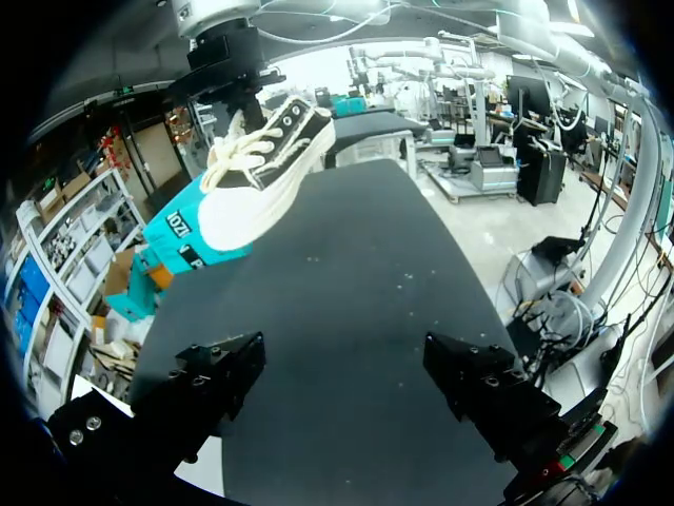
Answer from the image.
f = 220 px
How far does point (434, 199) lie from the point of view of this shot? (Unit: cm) 180.7
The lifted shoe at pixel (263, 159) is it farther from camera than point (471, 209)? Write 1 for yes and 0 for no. 0
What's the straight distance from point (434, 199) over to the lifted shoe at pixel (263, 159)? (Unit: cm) 188.4
